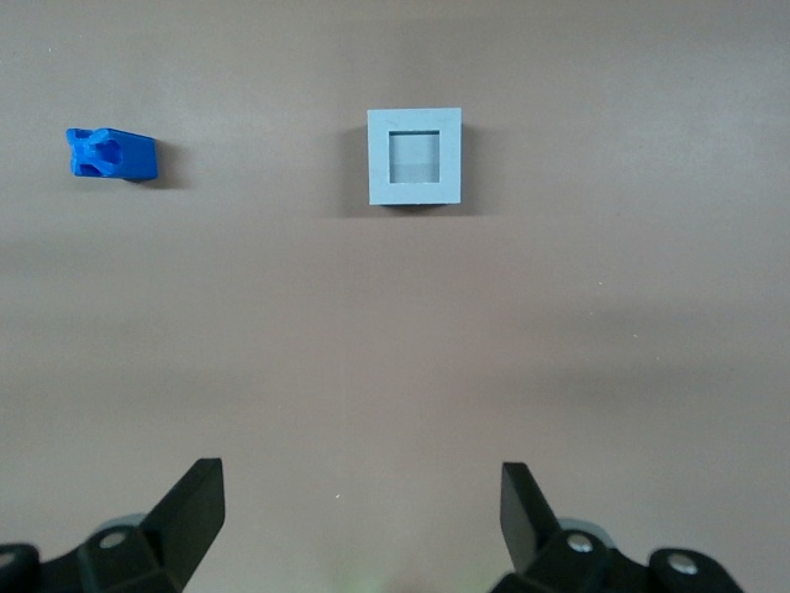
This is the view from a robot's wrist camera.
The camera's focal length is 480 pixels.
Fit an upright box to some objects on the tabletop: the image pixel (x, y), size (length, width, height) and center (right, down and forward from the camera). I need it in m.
blue plastic block: [100, 152], [0.046, 0.045, 0.091], [-0.294, -0.148, 0.507] m

